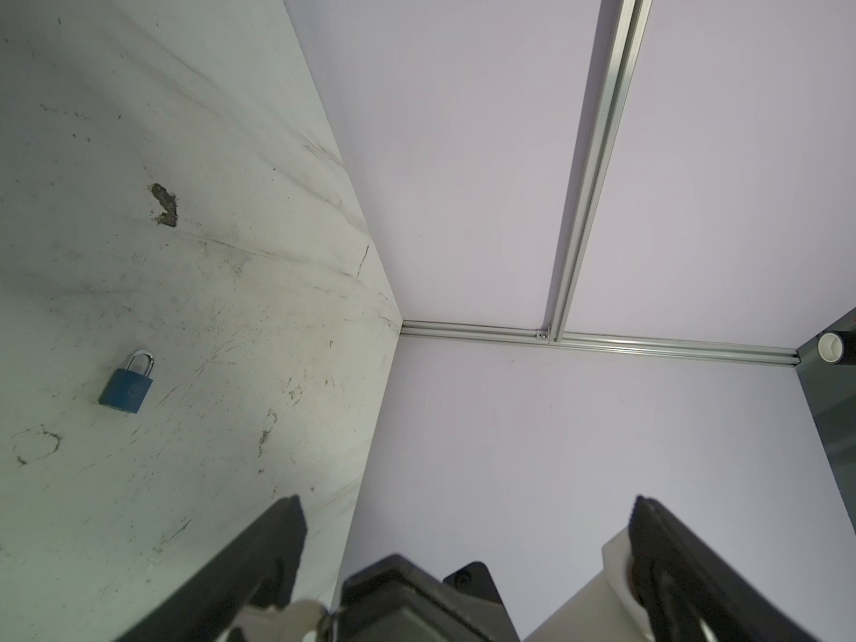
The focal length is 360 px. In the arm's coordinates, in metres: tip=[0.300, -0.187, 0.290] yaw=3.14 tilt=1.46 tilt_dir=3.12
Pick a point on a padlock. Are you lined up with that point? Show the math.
Padlock: pixel (127, 382)
Going straight down, the gripper lands: left of the image
Error right in the image ≈ 0.124 m
Error up in the image ≈ -0.072 m
Image right, in the arm's axes = (cos(yaw), sin(yaw)) = (cos(3.14), sin(3.14)) = (-1.000, 0.002)
Image up, in the arm's axes = (-sin(yaw), cos(yaw)) = (-0.002, -1.000)
Move = error right × image right + error up × image up = 0.124 × (-1.000, 0.002) + (-0.072) × (-0.002, -1.000) = (-0.124, 0.072) m
New position = tip + move = (0.300, -0.187) + (-0.124, 0.072) = (0.176, -0.115) m
Distance to move = √((-0.124)² + 0.072²) = 0.143 m
Lined up (within 0.02 m)? 0.143 ≥ 0.02, so no
